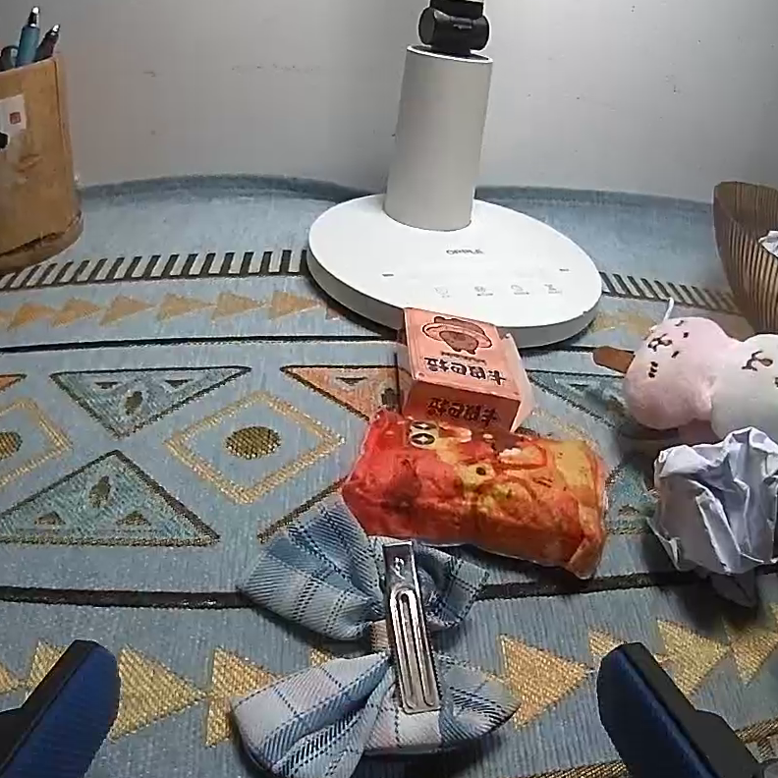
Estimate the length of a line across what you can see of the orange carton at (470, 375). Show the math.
Actual size: about 5.0 cm
Edges: (398, 360), (530, 389)
Apparent size = sqrt((530 - 398)^2 + (389 - 360)^2) = 135 px
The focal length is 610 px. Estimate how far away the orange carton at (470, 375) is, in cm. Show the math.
Distance = focal length * actual size / apparent size = 610 * 5.0 / 135 = 22.6 cm
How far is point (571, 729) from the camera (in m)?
0.149
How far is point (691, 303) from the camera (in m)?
0.329
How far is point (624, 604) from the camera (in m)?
0.177
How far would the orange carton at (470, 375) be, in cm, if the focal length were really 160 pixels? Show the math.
Distance = focal length * actual size / apparent size = 160 * 5.0 / 135 = 5.9 cm
